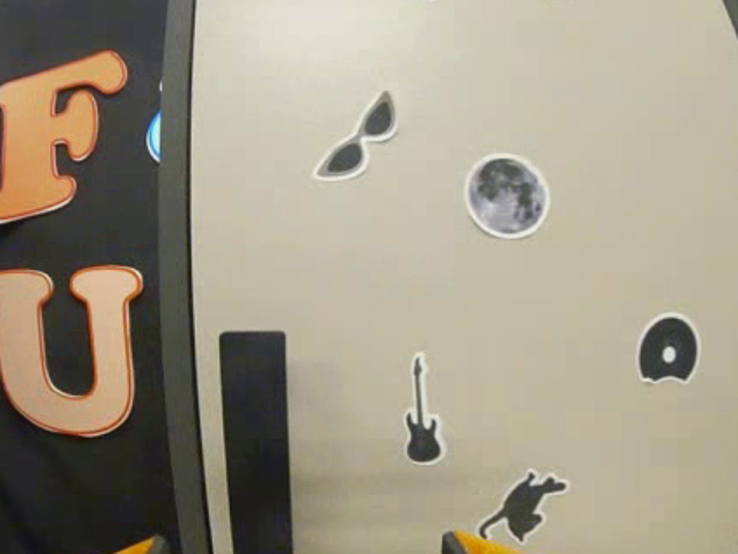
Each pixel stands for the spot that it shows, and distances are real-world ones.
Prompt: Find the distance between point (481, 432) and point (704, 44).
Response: 11.5 inches

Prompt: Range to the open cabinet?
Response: This photo doesn't show any open cabinet.

